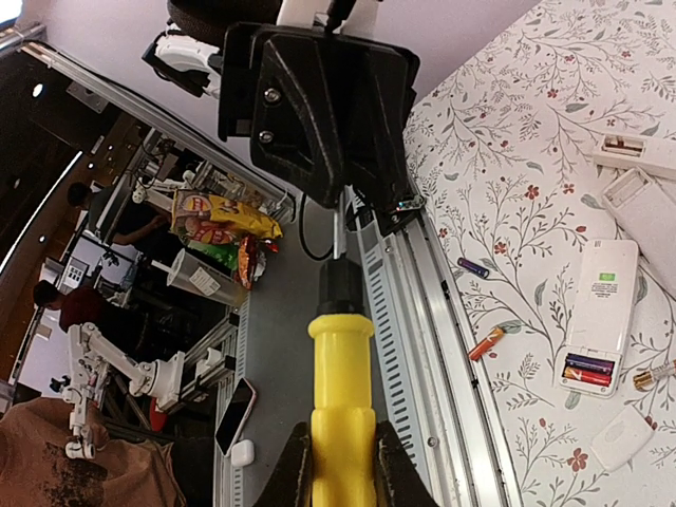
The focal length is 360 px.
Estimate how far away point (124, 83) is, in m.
0.589
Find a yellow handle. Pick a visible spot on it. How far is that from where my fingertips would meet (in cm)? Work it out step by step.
Where the fingertips would meet: at (344, 436), depth ≈ 9.3 cm
Yellow handle: at (343, 416), depth ≈ 8.3 cm
Ahead = object depth - fingertip depth = 8.3 - 9.3 = -1.0 cm
Right of the fingertips ≈ 0.0 cm
Down from the fingertips ≈ -1.2 cm
Total distance = √(ahead² + right² + down²) = √((-1.0)² + 0.0² + (-1.2)²) = 1.6 cm
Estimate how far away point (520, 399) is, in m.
0.284
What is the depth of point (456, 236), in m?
0.435
